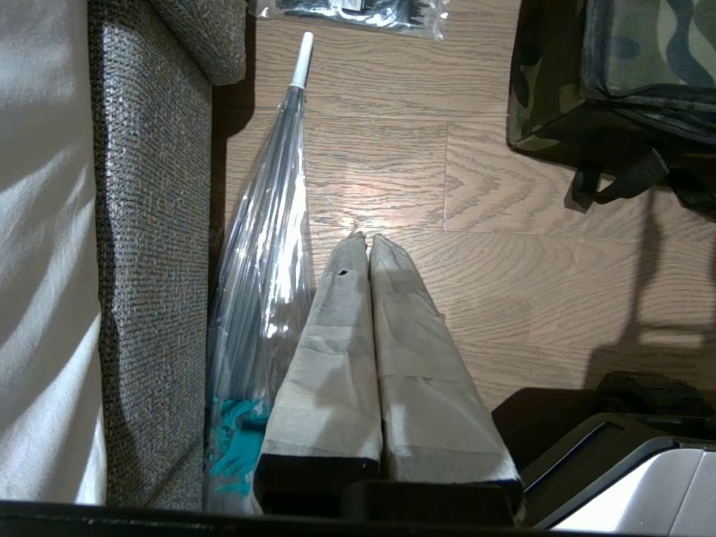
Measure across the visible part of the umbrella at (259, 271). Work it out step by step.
Real size ≈ 10.5 cm
Endpoints: (220, 264), (310, 282)
Size in pixels = √((310 - 220)² + (282 - 264)²) = 92 px
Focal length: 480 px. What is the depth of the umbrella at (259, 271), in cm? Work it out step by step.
Depth = focal length · real size / size in pixels = 480 · 10.5 / 92 = 54.8 cm
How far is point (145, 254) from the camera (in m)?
0.304
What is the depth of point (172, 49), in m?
0.342
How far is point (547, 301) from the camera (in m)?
0.579
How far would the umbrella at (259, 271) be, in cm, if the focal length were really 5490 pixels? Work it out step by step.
Depth = focal length · real size / size in pixels = 5490 · 10.5 / 92 = 626.6 cm
